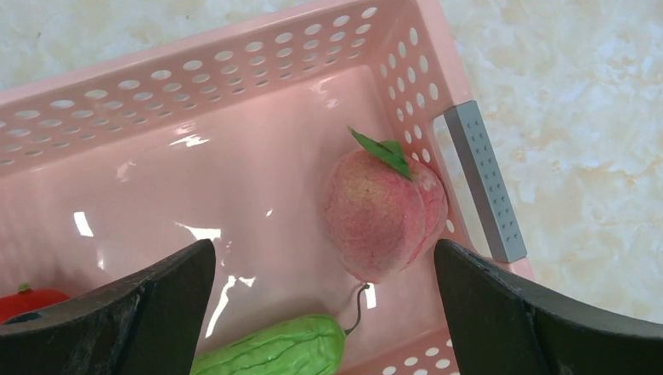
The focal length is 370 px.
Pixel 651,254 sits twenty-eight centimetres from the camera.
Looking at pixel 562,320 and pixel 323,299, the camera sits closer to pixel 562,320.
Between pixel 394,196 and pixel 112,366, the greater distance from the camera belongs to pixel 394,196.
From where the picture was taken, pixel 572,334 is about six centimetres away.
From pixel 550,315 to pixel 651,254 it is twenty-nine centimetres.
